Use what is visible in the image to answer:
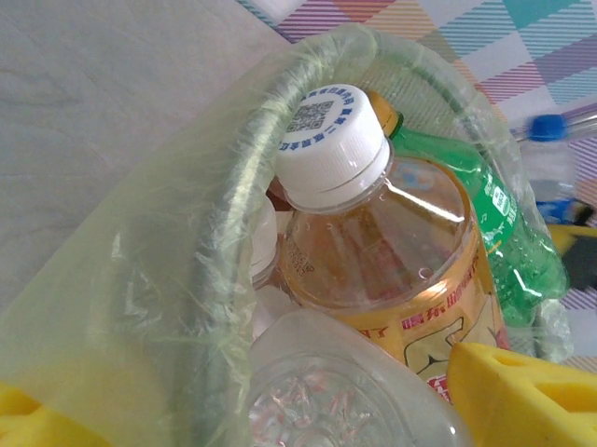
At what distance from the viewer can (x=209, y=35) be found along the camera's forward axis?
0.448 m

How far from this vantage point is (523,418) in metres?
0.063

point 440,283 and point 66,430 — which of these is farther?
point 440,283

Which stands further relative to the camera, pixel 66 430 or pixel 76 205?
pixel 76 205

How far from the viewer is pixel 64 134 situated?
312mm

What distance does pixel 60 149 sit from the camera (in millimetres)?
307

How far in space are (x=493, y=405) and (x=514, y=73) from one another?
0.746 metres

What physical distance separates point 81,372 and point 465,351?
0.083 meters

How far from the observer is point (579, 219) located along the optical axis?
1.261 feet

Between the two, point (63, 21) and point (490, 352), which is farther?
point (63, 21)

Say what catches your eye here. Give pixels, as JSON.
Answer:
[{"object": "clear bottle", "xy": [354, 401]}]

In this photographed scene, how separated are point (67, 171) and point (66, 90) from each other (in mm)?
74

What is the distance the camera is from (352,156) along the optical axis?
0.103m

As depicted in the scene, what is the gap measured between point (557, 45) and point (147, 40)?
0.624 meters

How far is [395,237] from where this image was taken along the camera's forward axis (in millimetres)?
118

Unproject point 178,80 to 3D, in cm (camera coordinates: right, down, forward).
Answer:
(-12.7, -16.0, 40.4)

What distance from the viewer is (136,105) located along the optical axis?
364 millimetres

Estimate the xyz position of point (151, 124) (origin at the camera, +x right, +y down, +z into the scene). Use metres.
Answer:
(-0.144, -0.103, 0.372)
